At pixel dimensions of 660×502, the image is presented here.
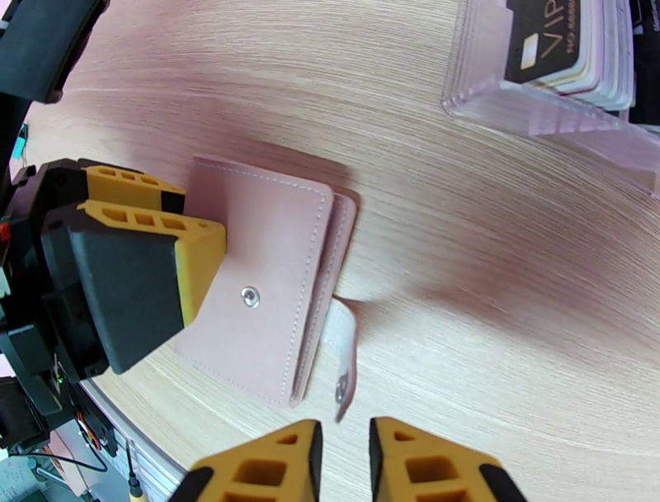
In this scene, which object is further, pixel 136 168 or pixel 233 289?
pixel 136 168

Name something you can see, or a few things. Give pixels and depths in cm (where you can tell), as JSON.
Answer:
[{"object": "cards", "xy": [535, 40], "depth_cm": 6.6}, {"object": "clear rack", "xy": [527, 107]}, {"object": "holder", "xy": [264, 248], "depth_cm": 14.1}]

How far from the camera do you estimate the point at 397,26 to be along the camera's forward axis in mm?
112

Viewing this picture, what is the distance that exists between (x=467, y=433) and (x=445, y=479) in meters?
0.078

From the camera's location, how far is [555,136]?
100mm

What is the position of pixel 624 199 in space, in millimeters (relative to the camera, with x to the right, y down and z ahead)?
(106, -22, 93)

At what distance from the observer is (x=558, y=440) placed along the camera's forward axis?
11.8 cm

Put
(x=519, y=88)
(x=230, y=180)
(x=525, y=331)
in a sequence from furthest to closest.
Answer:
(x=230, y=180)
(x=525, y=331)
(x=519, y=88)

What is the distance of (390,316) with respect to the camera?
137 mm

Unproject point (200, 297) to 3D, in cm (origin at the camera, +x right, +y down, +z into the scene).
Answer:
(-5.2, 1.4, 12.3)

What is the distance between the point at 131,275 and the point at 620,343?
0.602 ft

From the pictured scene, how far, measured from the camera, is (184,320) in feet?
0.386

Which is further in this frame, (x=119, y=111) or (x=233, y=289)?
(x=119, y=111)

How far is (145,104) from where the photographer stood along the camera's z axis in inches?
6.59

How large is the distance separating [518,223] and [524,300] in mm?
29

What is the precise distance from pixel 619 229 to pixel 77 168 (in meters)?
0.222

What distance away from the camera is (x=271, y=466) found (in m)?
0.068

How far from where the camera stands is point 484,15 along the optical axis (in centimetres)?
9.6
